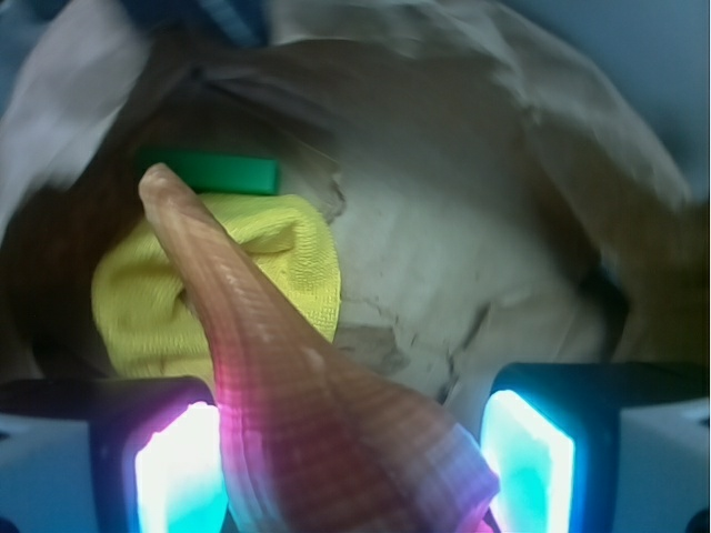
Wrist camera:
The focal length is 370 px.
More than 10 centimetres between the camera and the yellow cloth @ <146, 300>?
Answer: yes
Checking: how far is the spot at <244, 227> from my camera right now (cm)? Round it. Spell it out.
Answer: fourteen centimetres
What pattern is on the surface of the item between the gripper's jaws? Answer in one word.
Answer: Striped
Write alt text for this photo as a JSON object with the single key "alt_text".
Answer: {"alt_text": "A gripper with glowing jaws holds a brown, pointed, shell-like object above a yellow cloth and a green block, with crumpled brown paper around them."}
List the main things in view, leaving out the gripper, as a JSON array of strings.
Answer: ["brown pointed shell-like object", "yellow cloth", "green block", "crumpled brown paper"]
